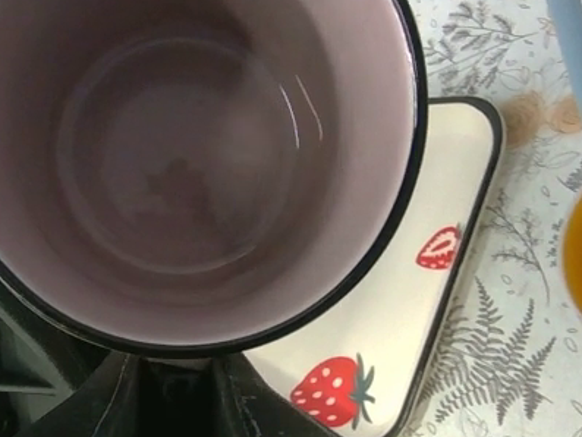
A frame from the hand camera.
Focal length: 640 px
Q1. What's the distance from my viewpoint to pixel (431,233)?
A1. 18.9 in

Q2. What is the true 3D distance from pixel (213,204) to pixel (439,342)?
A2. 12.9 in

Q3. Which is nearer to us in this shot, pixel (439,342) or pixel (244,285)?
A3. Pixel (244,285)

